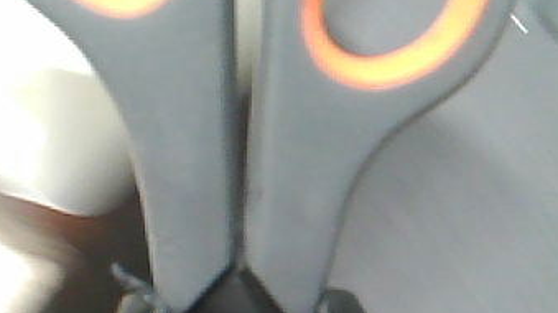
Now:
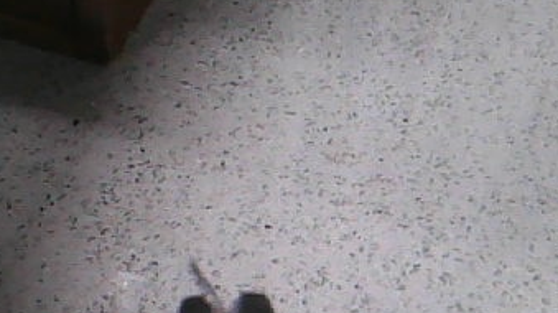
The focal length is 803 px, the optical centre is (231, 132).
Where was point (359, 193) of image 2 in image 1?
out of view
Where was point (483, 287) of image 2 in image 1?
out of view
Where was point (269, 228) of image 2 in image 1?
out of view
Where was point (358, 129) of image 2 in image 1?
out of view
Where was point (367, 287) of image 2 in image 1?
out of view
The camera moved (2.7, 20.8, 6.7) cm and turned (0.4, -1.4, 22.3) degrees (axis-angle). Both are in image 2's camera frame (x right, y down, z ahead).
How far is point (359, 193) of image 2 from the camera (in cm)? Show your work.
Same point in image 1: out of view, so can't triangulate
Estimated depth ~ 30.8 cm
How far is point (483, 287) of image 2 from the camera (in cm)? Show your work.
Same point in image 1: out of view, so can't triangulate
Estimated depth ~ 28.6 cm
